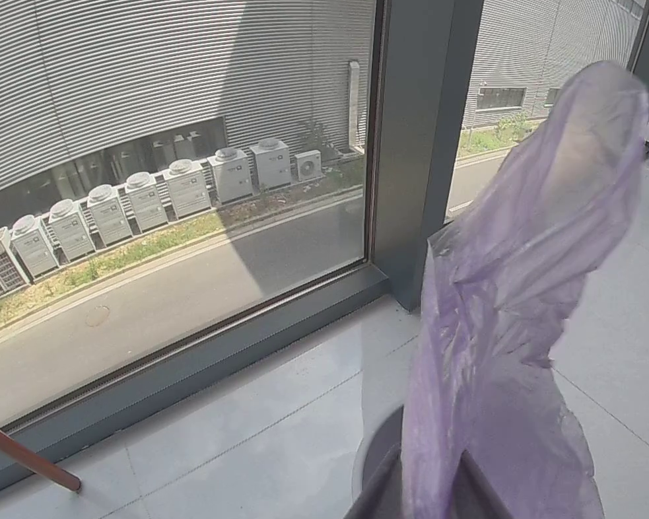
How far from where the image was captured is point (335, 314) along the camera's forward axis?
761mm

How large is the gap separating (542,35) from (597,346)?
86.1cm

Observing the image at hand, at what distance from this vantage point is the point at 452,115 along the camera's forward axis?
0.495 metres

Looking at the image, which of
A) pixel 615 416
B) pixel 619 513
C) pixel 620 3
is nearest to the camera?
pixel 619 513

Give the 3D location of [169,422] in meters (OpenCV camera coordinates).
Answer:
(-0.301, 0.296, 0.604)

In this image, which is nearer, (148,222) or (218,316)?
(148,222)

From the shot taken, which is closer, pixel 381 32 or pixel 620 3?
pixel 381 32

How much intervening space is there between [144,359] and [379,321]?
49.8 centimetres

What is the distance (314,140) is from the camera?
23.77 inches

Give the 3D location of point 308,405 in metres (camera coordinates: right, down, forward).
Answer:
(-0.037, 0.266, 0.616)

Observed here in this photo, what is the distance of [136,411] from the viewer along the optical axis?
0.595 metres

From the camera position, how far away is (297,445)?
0.557 metres

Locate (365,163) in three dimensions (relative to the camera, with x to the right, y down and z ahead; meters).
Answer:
(0.077, -0.192, 0.674)

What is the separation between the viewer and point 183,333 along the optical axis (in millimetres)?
690

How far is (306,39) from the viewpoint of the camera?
49.4cm

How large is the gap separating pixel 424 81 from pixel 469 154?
0.451 meters

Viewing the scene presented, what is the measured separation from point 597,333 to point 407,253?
1.737ft

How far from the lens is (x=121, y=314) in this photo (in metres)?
0.605

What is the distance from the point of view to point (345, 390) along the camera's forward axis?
63.3 cm

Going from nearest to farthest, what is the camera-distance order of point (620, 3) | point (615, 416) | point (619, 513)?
1. point (619, 513)
2. point (615, 416)
3. point (620, 3)

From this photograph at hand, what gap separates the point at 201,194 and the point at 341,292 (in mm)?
356

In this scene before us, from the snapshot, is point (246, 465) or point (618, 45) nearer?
point (246, 465)

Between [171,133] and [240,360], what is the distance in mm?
422
